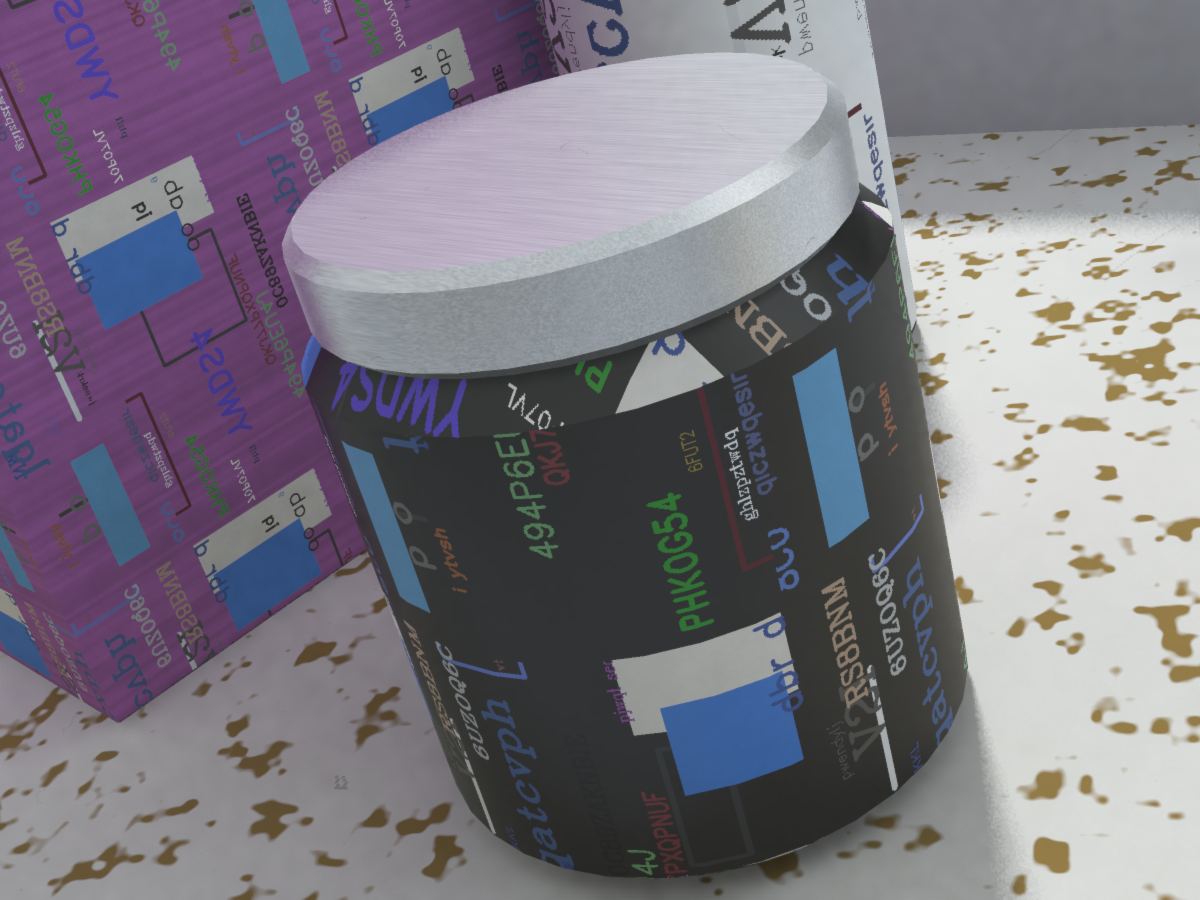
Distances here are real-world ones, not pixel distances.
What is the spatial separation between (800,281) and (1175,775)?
0.303ft

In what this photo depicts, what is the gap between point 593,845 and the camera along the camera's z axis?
22.4 centimetres

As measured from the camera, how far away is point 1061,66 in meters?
0.441

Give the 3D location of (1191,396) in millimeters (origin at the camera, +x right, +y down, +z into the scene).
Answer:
(117, -11, 310)

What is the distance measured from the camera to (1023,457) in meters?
0.306

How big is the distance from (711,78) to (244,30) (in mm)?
111

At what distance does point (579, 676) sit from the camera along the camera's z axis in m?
0.207

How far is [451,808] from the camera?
0.845 ft

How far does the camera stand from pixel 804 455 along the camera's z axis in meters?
0.198

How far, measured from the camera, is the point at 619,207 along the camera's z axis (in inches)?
7.45

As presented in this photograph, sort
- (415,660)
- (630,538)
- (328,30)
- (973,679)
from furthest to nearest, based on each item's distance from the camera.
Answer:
1. (328,30)
2. (973,679)
3. (415,660)
4. (630,538)

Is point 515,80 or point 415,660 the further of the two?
point 515,80

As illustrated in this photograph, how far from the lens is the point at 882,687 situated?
0.219 meters

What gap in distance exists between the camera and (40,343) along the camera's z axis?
0.278 meters

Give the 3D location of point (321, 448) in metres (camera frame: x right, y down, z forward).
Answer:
(-0.058, 0.000, 0.325)

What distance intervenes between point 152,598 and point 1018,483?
0.167 m

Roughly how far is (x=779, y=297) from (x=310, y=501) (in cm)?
15.8

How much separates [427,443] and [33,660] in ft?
0.543

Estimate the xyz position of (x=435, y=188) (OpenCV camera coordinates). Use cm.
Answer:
(-2.2, -3.6, 21.4)

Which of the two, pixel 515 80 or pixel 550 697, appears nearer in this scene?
pixel 550 697

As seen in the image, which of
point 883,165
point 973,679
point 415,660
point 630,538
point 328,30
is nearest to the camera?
point 630,538

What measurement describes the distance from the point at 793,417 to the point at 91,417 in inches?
5.88
